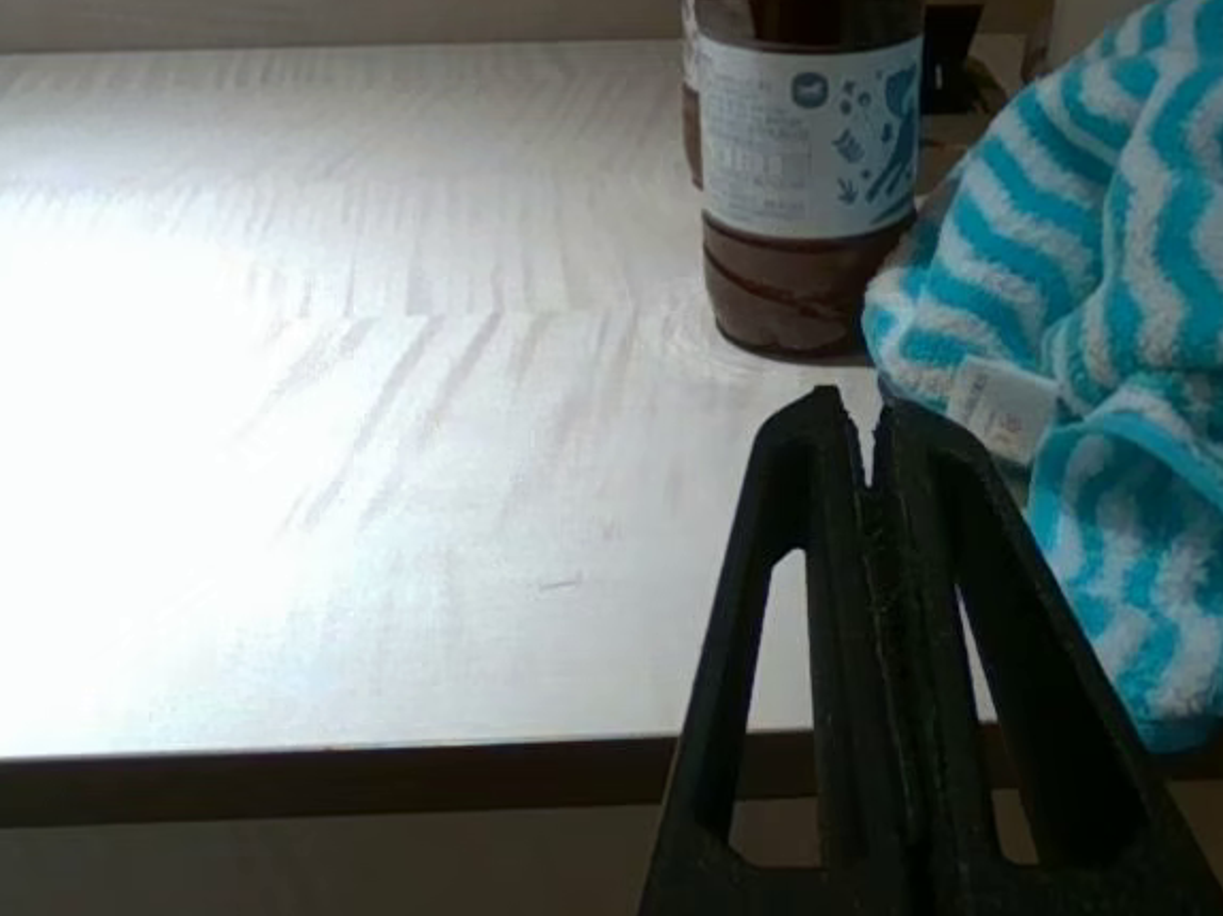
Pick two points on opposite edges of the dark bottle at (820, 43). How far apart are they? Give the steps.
True size: about 6.4 cm
Edges: (691, 43), (921, 43)
Apparent size = 921 - 691 = 230 px
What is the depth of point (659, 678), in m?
0.30
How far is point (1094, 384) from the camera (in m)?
0.32
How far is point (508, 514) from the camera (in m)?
0.36
